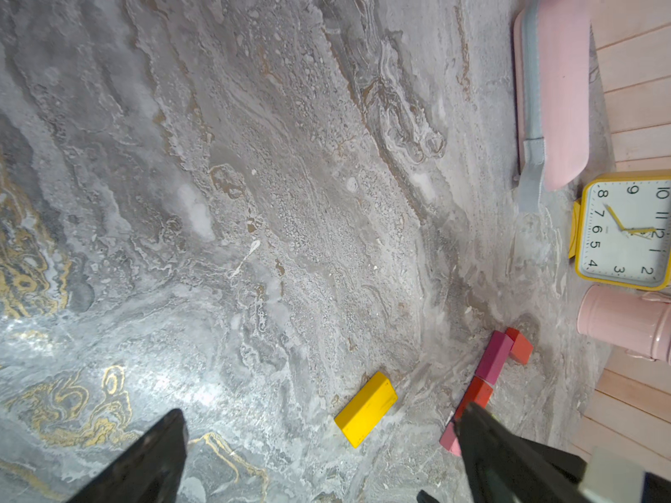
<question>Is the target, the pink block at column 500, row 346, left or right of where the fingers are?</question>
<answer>Right.</answer>
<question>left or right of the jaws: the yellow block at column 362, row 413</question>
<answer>Should be right.</answer>
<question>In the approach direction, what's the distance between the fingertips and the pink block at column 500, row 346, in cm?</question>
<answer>Roughly 20.6cm ahead of the tips.</answer>
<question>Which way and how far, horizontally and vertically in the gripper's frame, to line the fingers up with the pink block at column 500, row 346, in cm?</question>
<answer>It's 22.1cm to the right and 16.6cm down in the gripper's frame.</answer>
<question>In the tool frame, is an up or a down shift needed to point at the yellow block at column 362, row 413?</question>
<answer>Move down.</answer>
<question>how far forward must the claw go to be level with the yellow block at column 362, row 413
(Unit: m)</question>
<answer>Estimated 0.101m.</answer>
